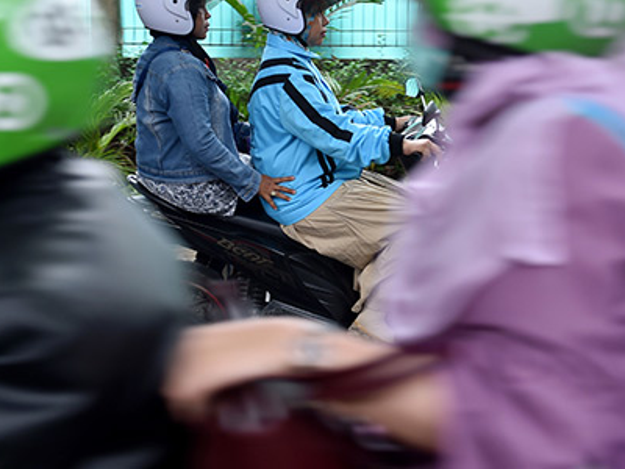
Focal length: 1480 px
Tell me the distance from the viewpoint to the woman in denim jacket. about 15.9 feet
Looking at this photo, what's the depth of the motorbike rider near x=324, y=138? about 15.5 feet
